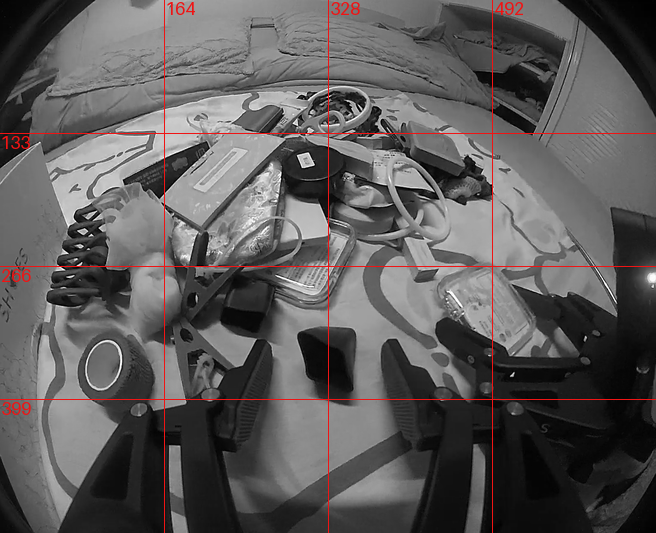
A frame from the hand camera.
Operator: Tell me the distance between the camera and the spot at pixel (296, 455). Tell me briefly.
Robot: Estimated at 9.1 centimetres.
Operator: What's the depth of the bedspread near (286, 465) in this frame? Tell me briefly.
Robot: That's 8.7 centimetres.
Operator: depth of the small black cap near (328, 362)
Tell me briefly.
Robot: I'd estimate 10.4 centimetres.
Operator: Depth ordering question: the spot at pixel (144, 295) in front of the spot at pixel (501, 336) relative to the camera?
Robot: Yes.
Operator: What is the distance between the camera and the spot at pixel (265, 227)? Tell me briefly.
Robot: Around 14.0 centimetres.
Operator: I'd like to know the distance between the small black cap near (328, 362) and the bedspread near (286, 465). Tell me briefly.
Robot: ~5.4 centimetres
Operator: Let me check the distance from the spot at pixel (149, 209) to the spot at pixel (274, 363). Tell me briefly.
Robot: That's roughly 11.5 centimetres.
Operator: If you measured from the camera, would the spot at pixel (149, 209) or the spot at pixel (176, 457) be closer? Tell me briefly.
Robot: Looks like the spot at pixel (176, 457).
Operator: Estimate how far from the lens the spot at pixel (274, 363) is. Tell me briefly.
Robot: Estimated at 12.1 centimetres.
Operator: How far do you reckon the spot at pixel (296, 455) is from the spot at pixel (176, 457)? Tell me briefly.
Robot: roughly 6.1 centimetres
